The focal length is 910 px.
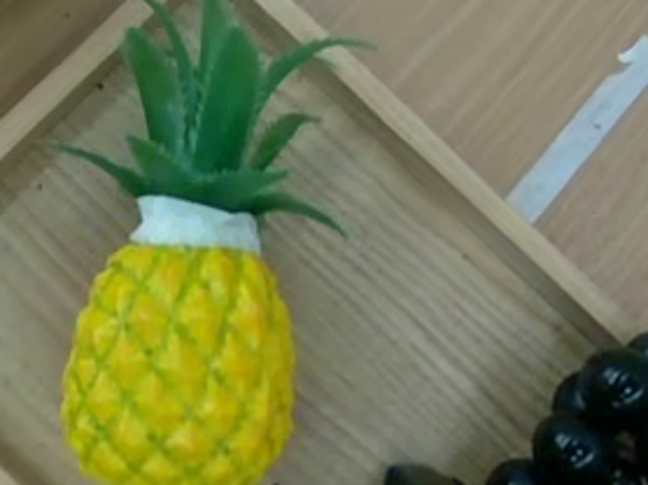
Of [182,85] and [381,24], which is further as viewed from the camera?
[381,24]

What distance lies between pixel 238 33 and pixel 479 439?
0.140 metres

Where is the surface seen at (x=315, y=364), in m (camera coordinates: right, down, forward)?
(-0.003, 0.036, 0.266)

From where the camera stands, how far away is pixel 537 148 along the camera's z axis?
0.995 ft

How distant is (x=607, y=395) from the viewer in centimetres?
24.2

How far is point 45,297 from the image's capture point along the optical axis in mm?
251

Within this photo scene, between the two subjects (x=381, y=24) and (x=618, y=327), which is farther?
(x=381, y=24)

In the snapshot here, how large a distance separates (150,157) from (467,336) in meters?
0.119

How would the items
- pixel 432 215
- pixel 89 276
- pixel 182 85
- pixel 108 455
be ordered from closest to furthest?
pixel 108 455 → pixel 182 85 → pixel 89 276 → pixel 432 215

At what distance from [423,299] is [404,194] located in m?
0.032

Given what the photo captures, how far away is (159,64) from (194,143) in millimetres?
21

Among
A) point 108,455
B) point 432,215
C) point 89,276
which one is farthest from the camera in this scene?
point 432,215

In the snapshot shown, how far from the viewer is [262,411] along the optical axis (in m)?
0.206

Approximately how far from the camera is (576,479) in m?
0.243

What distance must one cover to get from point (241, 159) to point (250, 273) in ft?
0.095

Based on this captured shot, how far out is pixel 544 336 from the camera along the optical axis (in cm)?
28.3

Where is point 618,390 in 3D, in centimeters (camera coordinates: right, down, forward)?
(7.5, 3.8, 24.1)

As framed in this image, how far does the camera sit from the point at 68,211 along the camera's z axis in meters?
0.257

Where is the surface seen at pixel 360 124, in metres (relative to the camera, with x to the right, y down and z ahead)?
(0.010, -0.036, 0.279)

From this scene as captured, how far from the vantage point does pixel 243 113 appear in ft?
0.717

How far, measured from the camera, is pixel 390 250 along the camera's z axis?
276mm

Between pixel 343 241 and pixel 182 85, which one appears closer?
pixel 182 85

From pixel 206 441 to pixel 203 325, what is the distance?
0.026m
